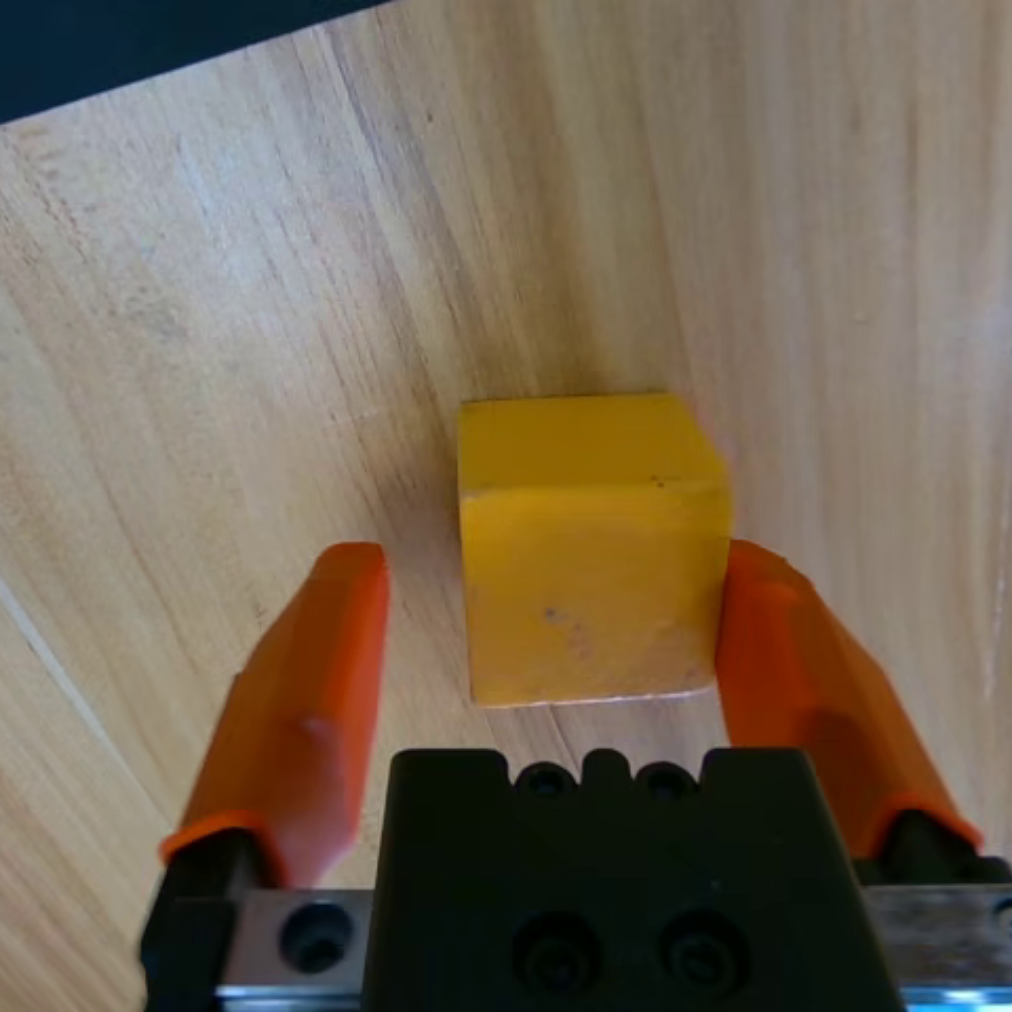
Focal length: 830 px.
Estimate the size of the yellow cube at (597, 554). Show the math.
True size ≈ 5.3 cm
Edges: (589, 396), (605, 699)
Apparent size = sqrt((605 - 589)^2 + (699 - 396)^2) = 303 px
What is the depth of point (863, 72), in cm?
13.1
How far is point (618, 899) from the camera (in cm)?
6.9
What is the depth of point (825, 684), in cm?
10.5
